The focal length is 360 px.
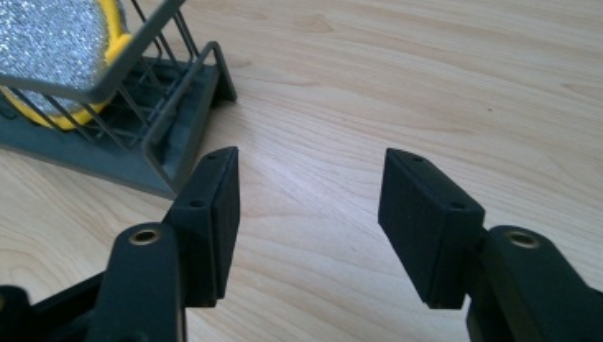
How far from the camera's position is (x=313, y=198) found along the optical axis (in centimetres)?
22.7

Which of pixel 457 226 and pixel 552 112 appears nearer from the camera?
pixel 457 226

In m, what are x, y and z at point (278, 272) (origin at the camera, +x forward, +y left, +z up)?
(0.206, 0.013, -0.058)

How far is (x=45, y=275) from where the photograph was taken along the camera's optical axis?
0.223 metres

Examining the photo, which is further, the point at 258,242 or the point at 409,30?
the point at 409,30

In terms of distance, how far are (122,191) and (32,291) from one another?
0.082m

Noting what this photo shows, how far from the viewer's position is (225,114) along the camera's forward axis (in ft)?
0.897

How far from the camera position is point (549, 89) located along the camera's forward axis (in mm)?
248

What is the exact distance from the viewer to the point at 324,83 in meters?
0.278

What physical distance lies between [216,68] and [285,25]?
10.8 cm

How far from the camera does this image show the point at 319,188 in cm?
23.1

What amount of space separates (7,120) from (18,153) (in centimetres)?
2.8

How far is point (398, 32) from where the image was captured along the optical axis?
0.973ft

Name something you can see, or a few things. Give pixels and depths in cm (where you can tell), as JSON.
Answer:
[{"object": "basket", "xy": [138, 153]}, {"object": "disc", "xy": [40, 33], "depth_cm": 19.7}]

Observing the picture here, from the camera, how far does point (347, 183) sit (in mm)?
230

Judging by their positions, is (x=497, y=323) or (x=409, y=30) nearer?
(x=497, y=323)

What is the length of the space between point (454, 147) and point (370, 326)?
0.404 ft

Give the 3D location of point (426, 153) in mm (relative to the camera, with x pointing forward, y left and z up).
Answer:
(234, -80, 11)
